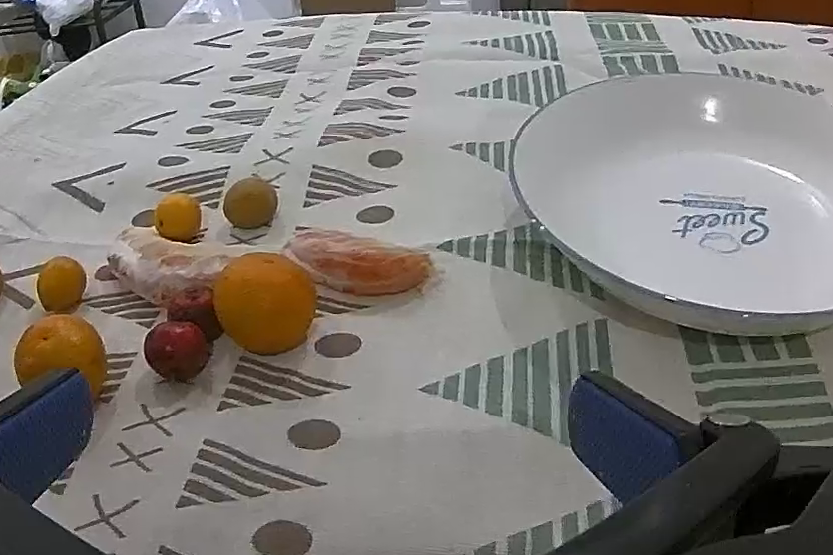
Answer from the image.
To tow the small red fruit at pixel (175, 345) toward the nearer side edge of the picture, do you pull it left? Answer in JSON.
Answer: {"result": "yes"}
Would the white plate at pixel (729, 205) be cut away before the middle if you cropped the photo bit by bit from its left side? Answer in JSON.
Answer: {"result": "no"}
